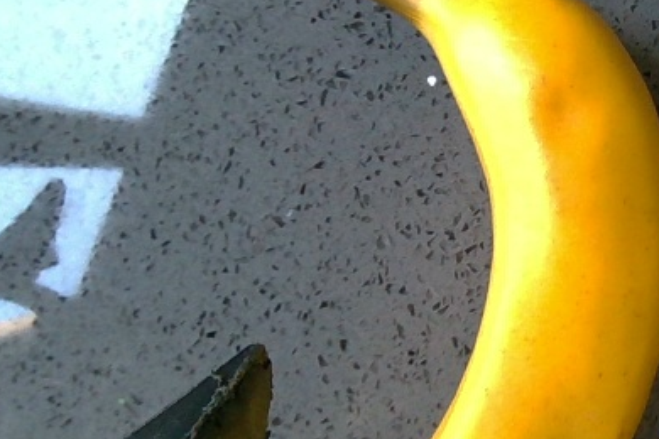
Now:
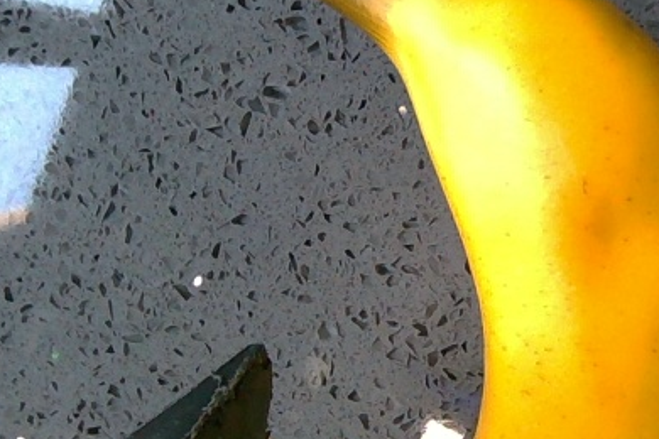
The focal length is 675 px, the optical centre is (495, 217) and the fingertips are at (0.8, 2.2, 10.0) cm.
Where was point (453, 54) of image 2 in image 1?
[462, 19]
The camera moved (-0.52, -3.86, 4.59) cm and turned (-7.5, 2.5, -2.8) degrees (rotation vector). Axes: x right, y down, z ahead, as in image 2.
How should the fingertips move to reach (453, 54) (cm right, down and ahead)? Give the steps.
Match in image 1: (462, 19)
Lens distortion: small
Corrected for the turn = (462, 19) rotated by (7.5, -2.5, 2.8) degrees = (442, -84)
Disparity in y = -84 - 54 = -138 px
Pixels from centre = -84 - 217 = -301 px
Depth = (focal length × move down - pixels from centre × move ahead) / disparity = (675 × (-3.86) - (-301) × 4.59) / (-138) = (-2605.5 - (-1381.59)) / (-138) = -1223.91 / (-138) = 8.9 cm
Right of the camera = (x - centre x) × depth / focal length = (453 - 495) × 8.9 / 675 = -0.6 cm
Down from the camera = (y - centre y) × depth / focal length = (54 - 217) × 8.9 / 675 = -2.1 cm
From the fingertips = (right, down, depth) - fingertips = (-0.6, -2.1, 8.9) - (0.8, 2.2, 10.0) = (-1.4, -4.3, -1.1) cm
Between the fingers? no
